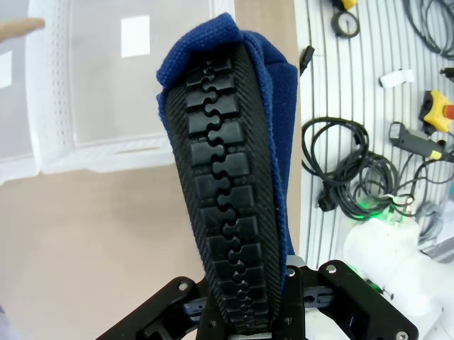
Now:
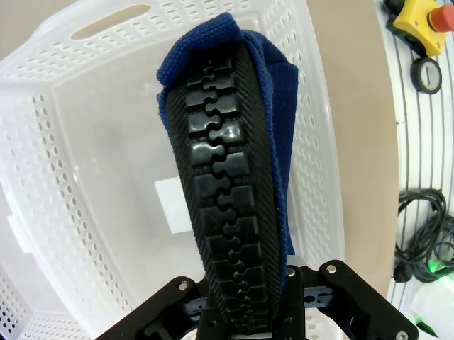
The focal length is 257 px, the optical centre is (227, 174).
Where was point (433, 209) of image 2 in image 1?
[357, 142]
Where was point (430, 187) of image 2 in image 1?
[352, 119]
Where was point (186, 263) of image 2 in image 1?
[125, 85]
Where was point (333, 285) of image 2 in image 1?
on the gripper
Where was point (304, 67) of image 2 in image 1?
out of view
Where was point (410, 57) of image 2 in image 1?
[332, 10]
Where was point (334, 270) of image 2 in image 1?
on the gripper
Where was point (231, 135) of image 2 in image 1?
moved
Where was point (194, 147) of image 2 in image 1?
moved
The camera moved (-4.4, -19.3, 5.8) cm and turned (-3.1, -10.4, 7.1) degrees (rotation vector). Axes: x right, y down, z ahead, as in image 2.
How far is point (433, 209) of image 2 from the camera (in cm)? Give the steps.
Match in image 1: (357, 142)
Lens distortion: too large to triangulate
Estimated depth ≈ 36.5 cm
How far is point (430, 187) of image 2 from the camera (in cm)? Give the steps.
Match in image 1: (352, 119)
Lens distortion: too large to triangulate
Estimated depth ≈ 35.6 cm
